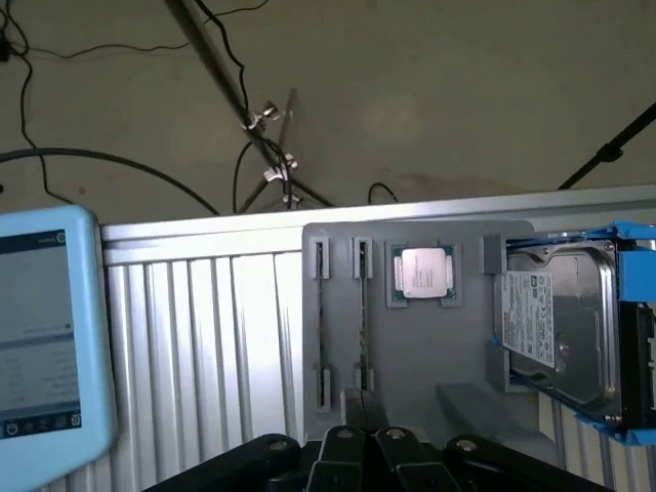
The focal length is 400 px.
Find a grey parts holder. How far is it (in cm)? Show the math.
Position in the image: (402, 347)
Endpoints: (304, 333), (492, 331)
Size in pixels = √((492 - 304)² + (333 - 331)²) = 188 px
Physical size ≈ 16.7 cm
Distance = focal length · physical size / size in pixels = 400 · 16.7 / 188 = 35.5 cm
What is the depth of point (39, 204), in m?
1.202
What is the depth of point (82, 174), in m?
1.207
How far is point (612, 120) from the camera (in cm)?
122.3
